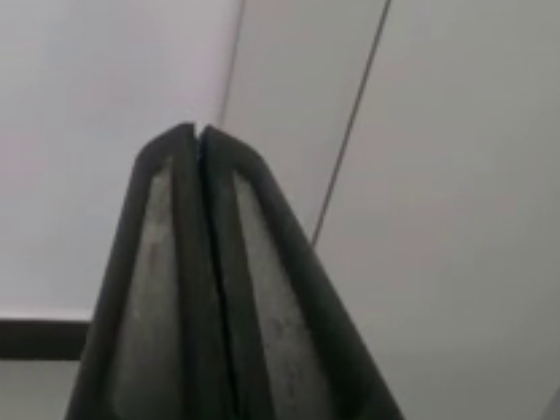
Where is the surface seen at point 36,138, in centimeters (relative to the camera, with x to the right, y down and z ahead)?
(-19.3, -5.7, 67.8)

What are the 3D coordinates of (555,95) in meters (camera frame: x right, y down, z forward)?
(0.130, -0.056, 0.452)

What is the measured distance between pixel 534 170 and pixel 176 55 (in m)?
0.284

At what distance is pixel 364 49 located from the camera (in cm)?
40.8

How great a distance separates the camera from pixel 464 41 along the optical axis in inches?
16.30

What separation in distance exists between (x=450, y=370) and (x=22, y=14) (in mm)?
380

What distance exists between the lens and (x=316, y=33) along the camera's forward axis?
0.476 metres

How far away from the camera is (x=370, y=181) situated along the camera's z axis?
0.462m

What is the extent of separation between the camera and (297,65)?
509 millimetres

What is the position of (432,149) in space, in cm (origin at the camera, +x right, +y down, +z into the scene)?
(7.3, -3.1, 45.7)

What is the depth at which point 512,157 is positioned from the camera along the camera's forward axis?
475 mm

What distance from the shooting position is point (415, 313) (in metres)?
0.552

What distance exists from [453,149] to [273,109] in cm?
13.8

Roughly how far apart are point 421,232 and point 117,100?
0.280 m

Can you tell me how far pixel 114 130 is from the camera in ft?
2.256

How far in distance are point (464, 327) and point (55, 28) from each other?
0.343 m

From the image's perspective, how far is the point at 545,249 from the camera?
20.92 inches

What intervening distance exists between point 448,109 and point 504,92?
0.027 m
